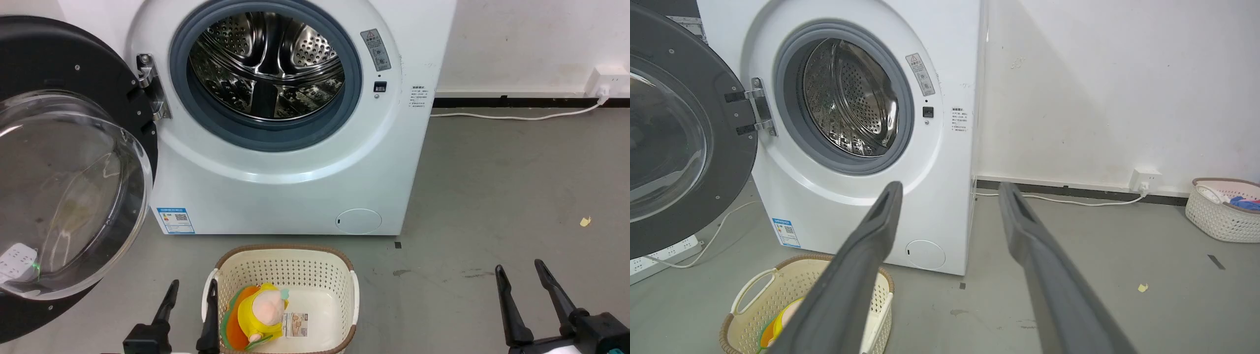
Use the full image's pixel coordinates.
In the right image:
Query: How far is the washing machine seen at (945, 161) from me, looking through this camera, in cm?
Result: 51.9
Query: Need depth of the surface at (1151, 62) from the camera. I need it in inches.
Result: 31.2
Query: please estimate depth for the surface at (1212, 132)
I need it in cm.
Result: 84.2
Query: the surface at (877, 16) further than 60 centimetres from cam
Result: no
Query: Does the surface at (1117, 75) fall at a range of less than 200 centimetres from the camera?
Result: yes
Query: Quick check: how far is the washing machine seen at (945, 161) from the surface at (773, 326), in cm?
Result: 51.0
